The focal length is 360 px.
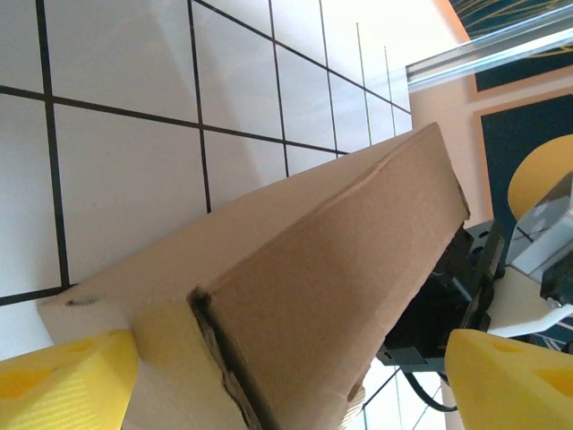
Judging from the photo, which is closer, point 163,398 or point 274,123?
point 163,398

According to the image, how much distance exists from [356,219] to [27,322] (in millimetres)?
164

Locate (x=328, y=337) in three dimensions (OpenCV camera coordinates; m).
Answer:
(0.011, 0.031, 0.090)

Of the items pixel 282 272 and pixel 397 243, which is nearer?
pixel 282 272

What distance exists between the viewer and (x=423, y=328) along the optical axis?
0.603ft

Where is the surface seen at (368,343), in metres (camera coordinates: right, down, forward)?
(0.024, 0.036, 0.101)

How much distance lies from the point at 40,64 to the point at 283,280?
0.186 metres

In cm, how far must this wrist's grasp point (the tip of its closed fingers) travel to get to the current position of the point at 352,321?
1.9

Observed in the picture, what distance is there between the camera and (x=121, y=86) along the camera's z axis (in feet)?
0.709

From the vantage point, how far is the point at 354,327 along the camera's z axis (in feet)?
0.322

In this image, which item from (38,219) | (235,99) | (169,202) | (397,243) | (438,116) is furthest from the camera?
(438,116)

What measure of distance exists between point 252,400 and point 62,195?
0.165 metres

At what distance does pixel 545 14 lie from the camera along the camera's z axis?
53.0 cm

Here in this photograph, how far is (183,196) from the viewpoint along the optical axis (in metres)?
0.244

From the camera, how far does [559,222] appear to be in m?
0.144

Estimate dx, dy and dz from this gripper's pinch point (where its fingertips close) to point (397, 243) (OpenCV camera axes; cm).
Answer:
(3.9, -2.5, 3.2)

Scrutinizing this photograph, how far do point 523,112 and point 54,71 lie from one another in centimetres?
66.2

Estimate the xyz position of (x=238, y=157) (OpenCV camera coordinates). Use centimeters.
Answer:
(-3.8, -4.9, 29.0)

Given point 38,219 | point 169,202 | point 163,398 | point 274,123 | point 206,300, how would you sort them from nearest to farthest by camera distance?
point 206,300 → point 163,398 → point 38,219 → point 169,202 → point 274,123

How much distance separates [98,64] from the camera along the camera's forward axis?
0.675 ft

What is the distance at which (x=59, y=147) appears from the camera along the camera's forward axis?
18.6 cm

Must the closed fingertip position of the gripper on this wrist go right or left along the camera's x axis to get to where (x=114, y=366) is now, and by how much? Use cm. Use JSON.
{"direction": "left", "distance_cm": 4.2}

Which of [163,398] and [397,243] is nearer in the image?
[163,398]

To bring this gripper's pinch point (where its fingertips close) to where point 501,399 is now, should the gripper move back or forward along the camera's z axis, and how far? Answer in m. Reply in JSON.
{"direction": "back", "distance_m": 0.023}

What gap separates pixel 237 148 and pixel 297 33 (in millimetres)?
172

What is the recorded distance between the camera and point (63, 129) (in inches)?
7.40

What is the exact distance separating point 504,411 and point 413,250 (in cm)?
6.7
